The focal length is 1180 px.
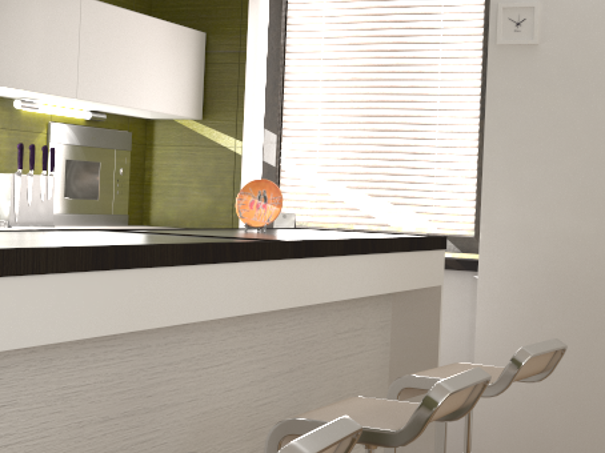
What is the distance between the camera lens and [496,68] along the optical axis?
515cm

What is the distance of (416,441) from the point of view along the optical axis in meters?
4.74

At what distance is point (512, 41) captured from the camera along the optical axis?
5.10 metres

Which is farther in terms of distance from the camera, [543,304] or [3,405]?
[543,304]

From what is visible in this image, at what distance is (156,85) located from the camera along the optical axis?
5.47 meters

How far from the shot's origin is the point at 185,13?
5.93 meters

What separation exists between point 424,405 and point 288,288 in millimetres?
849

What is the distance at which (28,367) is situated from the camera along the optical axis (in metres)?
2.65

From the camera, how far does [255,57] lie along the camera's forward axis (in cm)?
587

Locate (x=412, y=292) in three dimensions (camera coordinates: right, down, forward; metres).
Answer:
(0.44, 0.26, 4.75)

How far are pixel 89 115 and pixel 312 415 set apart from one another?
303cm

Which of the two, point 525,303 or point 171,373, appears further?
point 525,303

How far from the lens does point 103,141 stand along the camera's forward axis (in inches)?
223

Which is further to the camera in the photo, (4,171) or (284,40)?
(284,40)

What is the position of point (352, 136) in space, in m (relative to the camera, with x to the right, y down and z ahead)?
(0.24, -0.44, 5.76)

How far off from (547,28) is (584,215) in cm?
82

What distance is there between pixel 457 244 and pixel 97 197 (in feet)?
5.65

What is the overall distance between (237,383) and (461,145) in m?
2.33

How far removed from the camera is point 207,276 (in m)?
2.96

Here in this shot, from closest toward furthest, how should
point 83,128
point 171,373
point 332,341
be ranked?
point 171,373 < point 332,341 < point 83,128

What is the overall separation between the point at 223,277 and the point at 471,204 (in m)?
2.69

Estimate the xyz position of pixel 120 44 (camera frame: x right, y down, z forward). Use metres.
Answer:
(-0.80, -0.80, 5.18)

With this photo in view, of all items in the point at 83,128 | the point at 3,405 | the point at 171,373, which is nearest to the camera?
the point at 3,405
